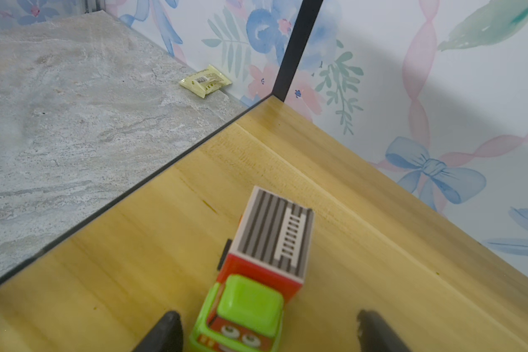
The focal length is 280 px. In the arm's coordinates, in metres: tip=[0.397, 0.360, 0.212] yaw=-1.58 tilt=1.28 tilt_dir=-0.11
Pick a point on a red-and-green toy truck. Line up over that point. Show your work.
Red-and-green toy truck: pixel (263, 269)
Going straight down, the gripper lands at: (267, 326)
Error right in the picture ~ -0.006 m
Error up in the picture ~ 0.011 m
Picture right, in the arm's axes = (cos(yaw), sin(yaw)) = (cos(-1.58), sin(-1.58)) = (-0.009, -1.000)
Picture up, in the arm's axes = (-sin(yaw), cos(yaw)) = (1.000, -0.009)
Move = error right * picture right + error up * picture up = -0.006 * (-0.009, -1.000) + 0.011 * (1.000, -0.009) = (0.011, 0.006) m
Target = tip + move = (0.397, 0.360) + (0.011, 0.006) = (0.408, 0.366) m
Length of the move = sqrt(0.011**2 + 0.006**2) = 0.013 m
Lined up before moving (within 0.02 m)? 0.013 < 0.02, so yes
